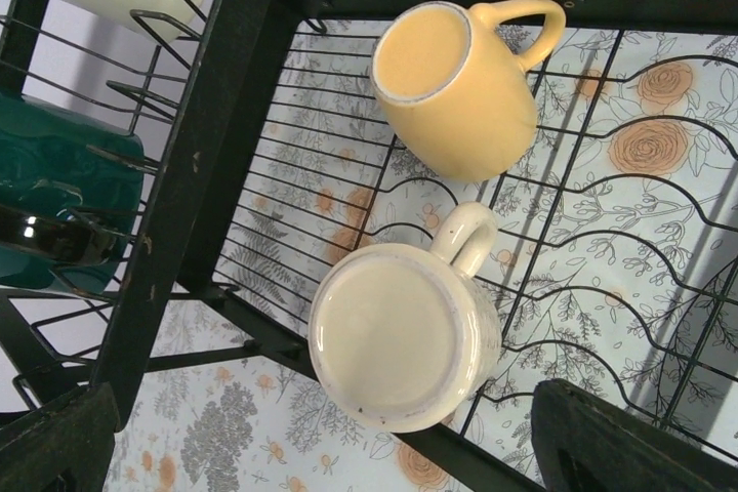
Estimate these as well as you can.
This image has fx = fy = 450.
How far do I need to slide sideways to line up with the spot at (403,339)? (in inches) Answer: 1.8 inches to the right
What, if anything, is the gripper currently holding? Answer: Nothing; it appears empty.
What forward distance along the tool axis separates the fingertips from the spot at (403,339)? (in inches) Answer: about 4.7 inches
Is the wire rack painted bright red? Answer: No, it is black.
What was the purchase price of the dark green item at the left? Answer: The photo cannot show that.
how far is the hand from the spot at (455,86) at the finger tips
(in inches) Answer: about 7.1 inches
